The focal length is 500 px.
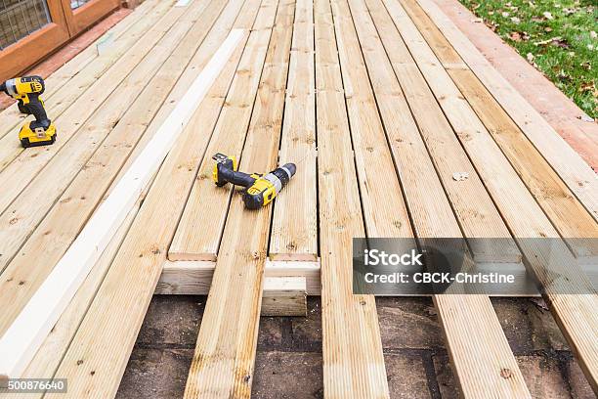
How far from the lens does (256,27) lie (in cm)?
389

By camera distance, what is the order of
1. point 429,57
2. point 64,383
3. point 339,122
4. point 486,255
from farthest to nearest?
point 429,57
point 339,122
point 486,255
point 64,383

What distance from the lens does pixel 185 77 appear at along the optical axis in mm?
3057

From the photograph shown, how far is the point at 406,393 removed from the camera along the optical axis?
1.41 metres

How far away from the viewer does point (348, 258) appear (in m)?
1.65

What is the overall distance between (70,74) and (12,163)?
116 centimetres

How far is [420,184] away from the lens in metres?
2.02

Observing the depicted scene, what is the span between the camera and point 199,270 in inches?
64.7

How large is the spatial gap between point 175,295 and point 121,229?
0.32 m

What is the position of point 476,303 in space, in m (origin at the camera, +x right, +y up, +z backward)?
(0.54, -0.32, -1.52)

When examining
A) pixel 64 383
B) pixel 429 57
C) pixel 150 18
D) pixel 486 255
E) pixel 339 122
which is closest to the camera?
pixel 64 383

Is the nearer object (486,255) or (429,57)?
(486,255)

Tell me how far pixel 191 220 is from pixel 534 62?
291cm

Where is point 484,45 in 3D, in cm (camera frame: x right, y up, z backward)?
(137, 114, -367)

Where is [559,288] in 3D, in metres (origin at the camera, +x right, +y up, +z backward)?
(0.82, -0.28, -1.55)

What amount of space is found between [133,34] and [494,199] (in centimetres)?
307

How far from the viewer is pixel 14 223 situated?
1.83 m

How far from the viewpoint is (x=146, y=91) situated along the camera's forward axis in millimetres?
2887

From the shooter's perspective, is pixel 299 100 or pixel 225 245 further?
pixel 299 100

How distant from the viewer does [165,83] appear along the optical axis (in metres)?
2.98

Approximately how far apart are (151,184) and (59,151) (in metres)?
0.59

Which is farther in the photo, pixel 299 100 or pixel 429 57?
pixel 429 57

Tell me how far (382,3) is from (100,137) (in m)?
3.08
